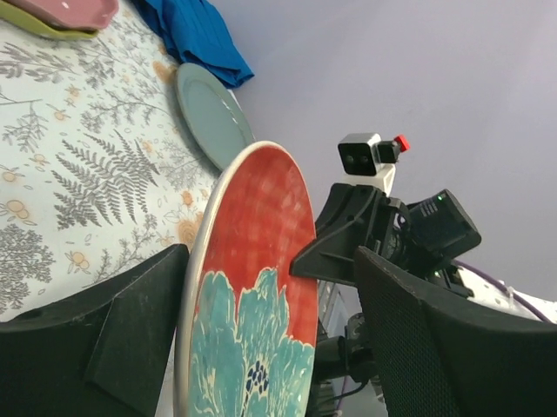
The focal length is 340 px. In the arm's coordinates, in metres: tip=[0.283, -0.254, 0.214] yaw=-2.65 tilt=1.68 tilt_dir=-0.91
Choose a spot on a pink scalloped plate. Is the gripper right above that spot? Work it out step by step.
Pink scalloped plate: pixel (91, 15)
Spot straight below the gripper: (208, 279)
Gap right in the picture ≈ -0.145 m
Gap up in the picture ≈ 0.318 m
Picture right, in the arm's axes = (cos(yaw), sin(yaw)) = (cos(-2.65), sin(-2.65)) = (-0.882, -0.472)
Picture up, in the arm's axes = (-sin(yaw), cos(yaw)) = (0.472, -0.882)
Move = gap right × picture right + gap up × picture up = -0.145 × (-0.882, -0.472) + 0.318 × (0.472, -0.882) = (0.278, -0.212) m
Goal = tip + move = (0.283, -0.254) + (0.278, -0.212) = (0.561, -0.466) m
Length of the move = √(0.278² + (-0.212)²) = 0.350 m
Lined up (within 0.02 m)? 0.350 ≥ 0.02, so no
